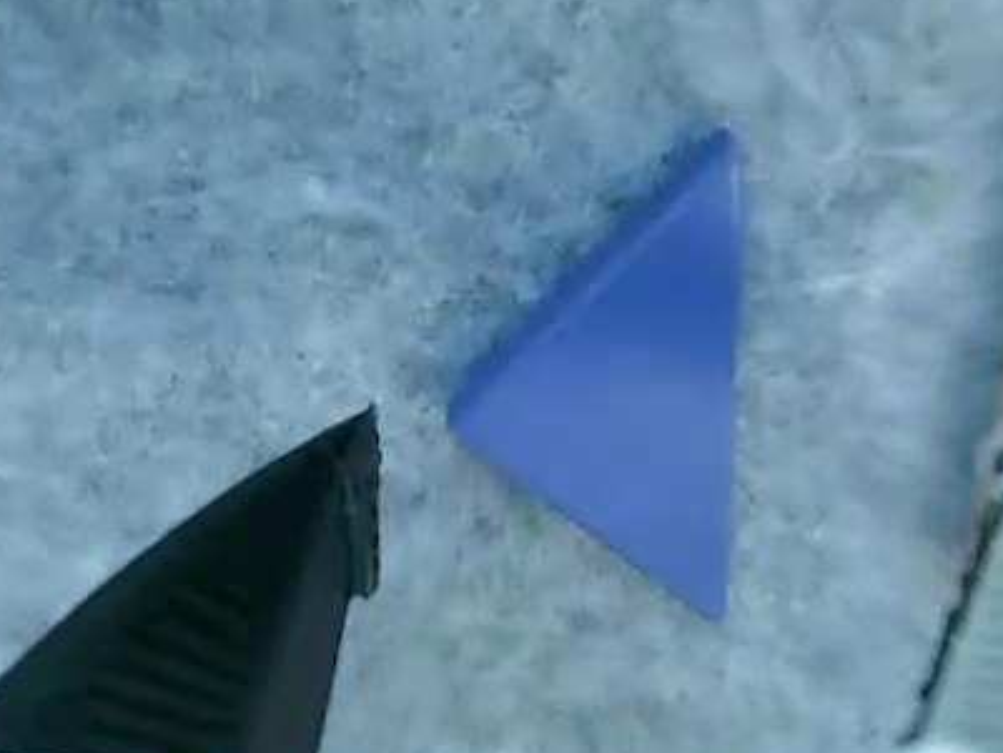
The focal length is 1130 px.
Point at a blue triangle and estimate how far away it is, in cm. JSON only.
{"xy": [603, 407], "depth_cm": 13.1}
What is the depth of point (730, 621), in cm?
15.4
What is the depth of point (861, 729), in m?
0.161
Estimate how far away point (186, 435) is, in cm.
14.1
